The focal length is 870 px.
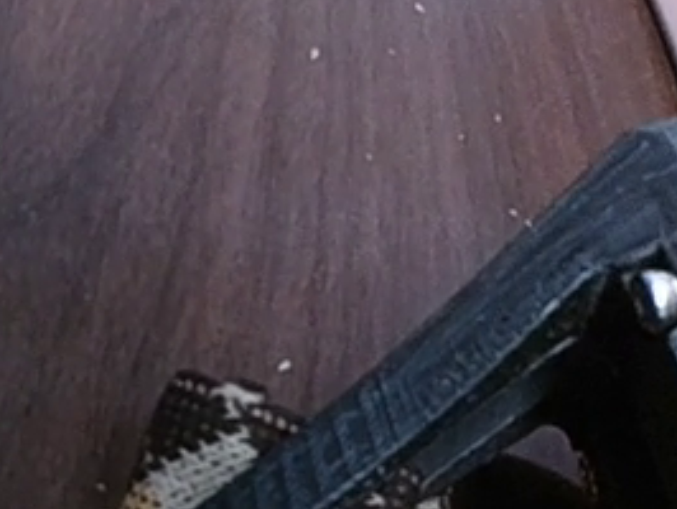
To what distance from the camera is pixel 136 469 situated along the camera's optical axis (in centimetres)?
10.5

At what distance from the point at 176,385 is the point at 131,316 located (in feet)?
0.043

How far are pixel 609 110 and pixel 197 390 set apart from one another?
0.191 meters

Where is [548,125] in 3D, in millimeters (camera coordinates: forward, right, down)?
(226, 56, -35)

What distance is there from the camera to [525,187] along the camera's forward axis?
204 millimetres

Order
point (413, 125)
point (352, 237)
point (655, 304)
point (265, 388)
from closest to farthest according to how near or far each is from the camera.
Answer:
point (655, 304) → point (265, 388) → point (352, 237) → point (413, 125)

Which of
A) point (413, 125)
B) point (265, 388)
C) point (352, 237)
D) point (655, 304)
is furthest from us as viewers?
point (413, 125)

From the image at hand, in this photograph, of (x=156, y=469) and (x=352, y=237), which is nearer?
(x=156, y=469)

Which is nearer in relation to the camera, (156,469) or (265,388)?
(156,469)

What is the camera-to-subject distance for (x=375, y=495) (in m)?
0.091

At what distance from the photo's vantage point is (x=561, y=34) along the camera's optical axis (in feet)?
0.856

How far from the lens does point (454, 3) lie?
0.221 meters

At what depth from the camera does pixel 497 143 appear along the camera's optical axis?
204 mm

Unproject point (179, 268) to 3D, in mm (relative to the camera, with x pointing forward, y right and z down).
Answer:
(127, -24, 2)

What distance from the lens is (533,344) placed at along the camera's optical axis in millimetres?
92

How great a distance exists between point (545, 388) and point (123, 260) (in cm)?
6.1

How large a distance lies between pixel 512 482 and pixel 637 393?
0.056 meters

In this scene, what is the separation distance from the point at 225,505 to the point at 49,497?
0.081 feet

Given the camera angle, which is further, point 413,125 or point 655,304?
point 413,125

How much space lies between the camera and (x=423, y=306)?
0.526 ft

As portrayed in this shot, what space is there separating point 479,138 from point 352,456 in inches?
4.87

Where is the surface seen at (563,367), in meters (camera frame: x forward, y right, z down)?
(0.100, 0.027, 0.013)

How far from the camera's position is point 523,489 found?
5.69 inches
